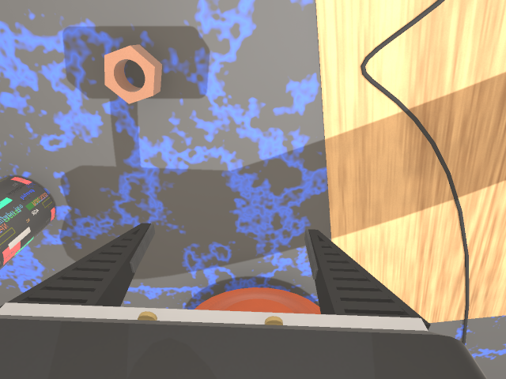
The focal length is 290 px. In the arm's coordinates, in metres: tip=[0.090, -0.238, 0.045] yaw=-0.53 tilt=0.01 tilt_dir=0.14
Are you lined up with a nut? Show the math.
Nut: pixel (119, 77)
Going straight down, the gripper lands at: (241, 148)
Offset right in the picture ≈ -0.082 m
Offset up in the picture ≈ 0.051 m
Picture right, in the arm's axes = (cos(yaw), sin(yaw)) = (cos(-0.53), sin(-0.53)) = (0.863, -0.506)
Picture up, in the arm's axes = (-sin(yaw), cos(yaw)) = (0.506, 0.863)
Move = offset right * picture right + offset up * picture up = -0.082 * (0.863, -0.506) + 0.051 * (0.506, 0.863) = (-0.045, 0.086) m
New position = tip + move = (0.090, -0.238) + (-0.045, 0.086) = (0.045, -0.152) m
Distance to move = sqrt((-0.045)^2 + 0.086^2) = 0.097 m
Lined up (within 0.02 m)? 0.097 >= 0.02, so no
